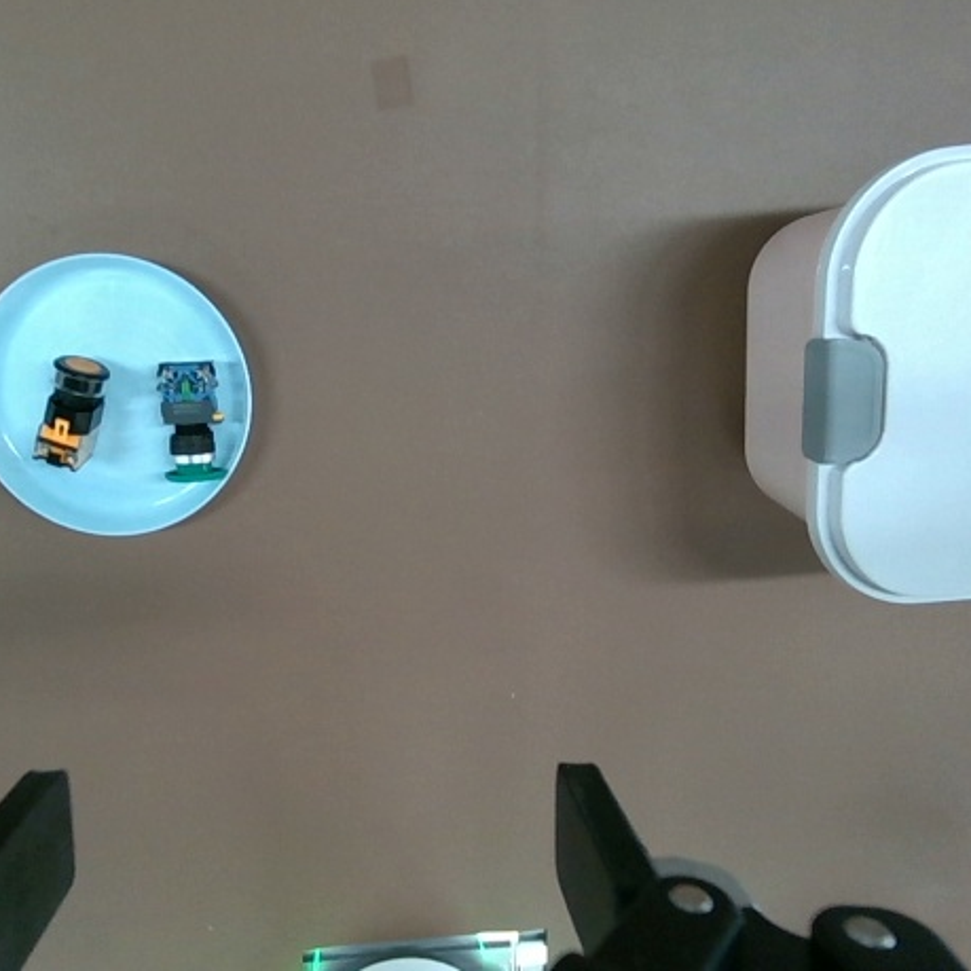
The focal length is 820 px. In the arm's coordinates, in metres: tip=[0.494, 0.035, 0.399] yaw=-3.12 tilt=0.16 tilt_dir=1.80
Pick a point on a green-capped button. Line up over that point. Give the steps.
Green-capped button: at (189, 415)
Going straight down, the gripper lands at: (334, 420)
Gap right in the image ≈ -0.092 m
Gap up in the image ≈ 0.012 m
Image right, in the arm's axes = (cos(yaw), sin(yaw)) = (cos(-3.12), sin(-3.12)) = (-1.000, -0.022)
Image up, in the arm's axes = (-sin(yaw), cos(yaw)) = (0.022, -1.000)
Move = gap right × image right + gap up × image up = -0.092 × (-1.000, -0.022) + 0.012 × (0.022, -1.000) = (0.092, -0.010) m
Goal = tip + move = (0.494, 0.035) + (0.092, -0.010) = (0.586, 0.025) m
Length of the move = √(0.092² + (-0.010)²) = 0.093 m
Already lined up (within 0.02 m)? 0.093 ≥ 0.02, so no
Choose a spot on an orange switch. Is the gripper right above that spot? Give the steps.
Orange switch: at (72, 407)
Going straight down, the gripper lands at: (334, 420)
Gap right in the image ≈ -0.164 m
Gap up in the image ≈ 0.021 m
Image right, in the arm's axes = (cos(yaw), sin(yaw)) = (cos(-3.12), sin(-3.12)) = (-1.000, -0.022)
Image up, in the arm's axes = (-sin(yaw), cos(yaw)) = (0.022, -1.000)
Move = gap right × image right + gap up × image up = -0.164 × (-1.000, -0.022) + 0.021 × (0.022, -1.000) = (0.164, -0.017) m
Goal = tip + move = (0.494, 0.035) + (0.164, -0.017) = (0.658, 0.018) m
Length of the move = √(0.164² + (-0.017)²) = 0.165 m
Lined up (within 0.02 m)? 0.165 ≥ 0.02, so no
